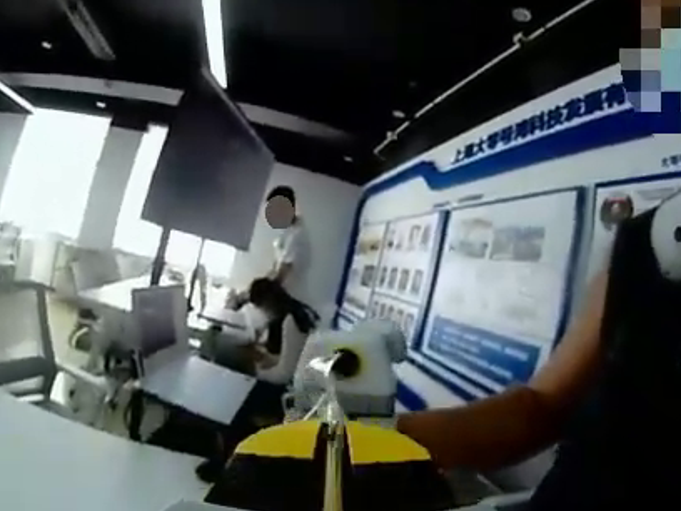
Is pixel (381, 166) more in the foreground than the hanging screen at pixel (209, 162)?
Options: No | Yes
No

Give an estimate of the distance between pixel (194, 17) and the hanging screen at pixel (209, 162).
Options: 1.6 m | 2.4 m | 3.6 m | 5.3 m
2.4 m

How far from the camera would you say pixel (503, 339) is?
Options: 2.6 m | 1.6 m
1.6 m

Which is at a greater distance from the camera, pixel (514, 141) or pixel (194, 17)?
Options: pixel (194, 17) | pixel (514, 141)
pixel (194, 17)

